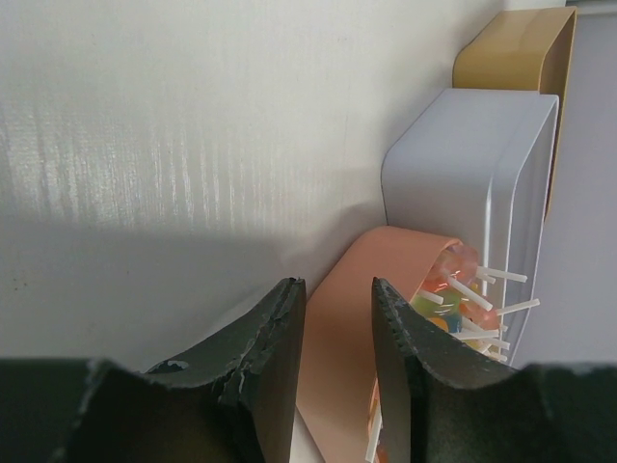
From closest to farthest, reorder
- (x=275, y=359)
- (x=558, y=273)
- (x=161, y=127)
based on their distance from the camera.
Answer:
(x=275, y=359) → (x=161, y=127) → (x=558, y=273)

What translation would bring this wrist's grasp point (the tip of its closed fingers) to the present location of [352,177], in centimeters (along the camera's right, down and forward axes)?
(1.0, -4.5, 4.3)

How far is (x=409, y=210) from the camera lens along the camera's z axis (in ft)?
0.697

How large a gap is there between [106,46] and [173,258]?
0.055m

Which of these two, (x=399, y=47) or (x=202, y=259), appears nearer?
(x=202, y=259)

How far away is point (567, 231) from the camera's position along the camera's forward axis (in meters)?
0.629

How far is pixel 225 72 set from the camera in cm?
12.3

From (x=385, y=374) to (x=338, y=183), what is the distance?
10.1 centimetres

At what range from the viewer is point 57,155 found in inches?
3.67

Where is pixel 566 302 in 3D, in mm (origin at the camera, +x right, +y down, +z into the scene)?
(427, 117, 656)

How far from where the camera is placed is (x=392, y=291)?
0.120m

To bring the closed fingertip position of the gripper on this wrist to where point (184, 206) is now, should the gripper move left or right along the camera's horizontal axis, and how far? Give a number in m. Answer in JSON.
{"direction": "left", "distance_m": 0.045}

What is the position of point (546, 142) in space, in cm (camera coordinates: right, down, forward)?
(14.5, -5.4, 24.4)

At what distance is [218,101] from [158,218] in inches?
1.48

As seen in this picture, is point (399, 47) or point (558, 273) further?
point (558, 273)

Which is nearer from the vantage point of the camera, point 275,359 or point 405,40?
point 275,359

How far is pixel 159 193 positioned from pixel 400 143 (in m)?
0.137

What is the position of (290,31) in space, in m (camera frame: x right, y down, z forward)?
(-0.006, -0.067, 0.141)

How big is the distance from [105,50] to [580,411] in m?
0.108

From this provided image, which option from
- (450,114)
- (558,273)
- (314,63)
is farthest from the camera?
(558,273)

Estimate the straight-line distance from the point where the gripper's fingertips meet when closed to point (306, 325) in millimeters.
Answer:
26

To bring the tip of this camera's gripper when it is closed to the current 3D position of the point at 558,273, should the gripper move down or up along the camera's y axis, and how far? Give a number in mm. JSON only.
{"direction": "down", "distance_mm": 49}

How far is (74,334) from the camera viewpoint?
0.104 meters

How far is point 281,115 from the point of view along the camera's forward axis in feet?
0.477

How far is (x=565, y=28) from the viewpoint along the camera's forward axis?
29.4cm

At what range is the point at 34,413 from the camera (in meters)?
0.032
